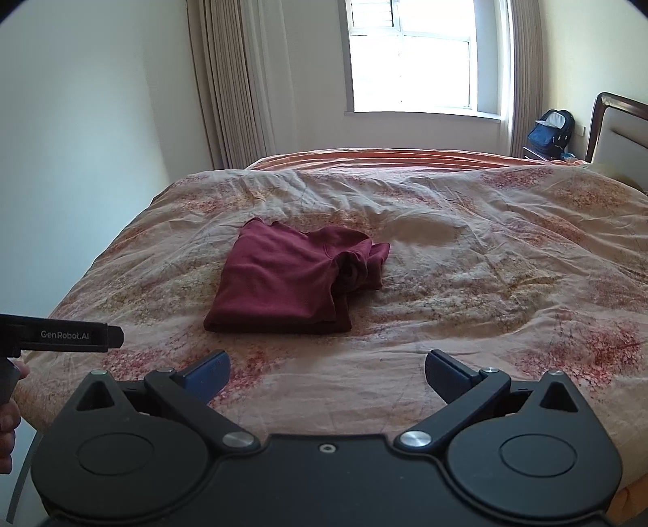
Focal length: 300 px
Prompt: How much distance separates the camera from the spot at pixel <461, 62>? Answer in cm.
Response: 228.6 cm.

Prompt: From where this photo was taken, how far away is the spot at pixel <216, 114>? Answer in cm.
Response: 238.8 cm.

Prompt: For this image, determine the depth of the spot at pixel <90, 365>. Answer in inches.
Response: 13.0 in.

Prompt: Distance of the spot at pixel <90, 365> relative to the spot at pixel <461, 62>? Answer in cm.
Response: 351.0 cm.

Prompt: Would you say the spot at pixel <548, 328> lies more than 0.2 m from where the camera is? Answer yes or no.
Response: Yes.

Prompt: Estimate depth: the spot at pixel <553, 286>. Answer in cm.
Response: 41.9 cm.

